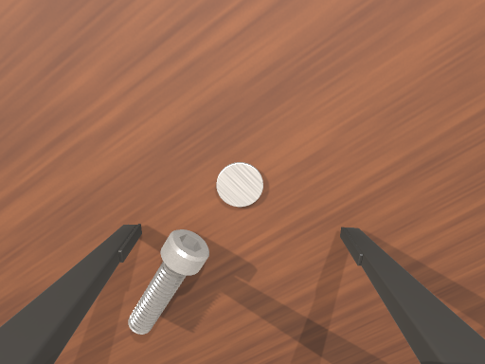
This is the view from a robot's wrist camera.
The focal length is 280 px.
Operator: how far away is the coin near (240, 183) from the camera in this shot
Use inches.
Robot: Depth: 4.6 in.
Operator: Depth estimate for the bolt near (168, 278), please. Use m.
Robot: Estimated at 0.117 m.
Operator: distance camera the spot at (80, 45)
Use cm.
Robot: 9.9 cm, roughly.
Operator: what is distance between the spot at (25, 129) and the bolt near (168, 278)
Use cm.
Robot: That's roughly 8.1 cm.
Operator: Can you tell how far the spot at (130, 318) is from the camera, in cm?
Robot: About 12.9 cm.
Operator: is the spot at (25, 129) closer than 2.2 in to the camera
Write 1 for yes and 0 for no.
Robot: 0
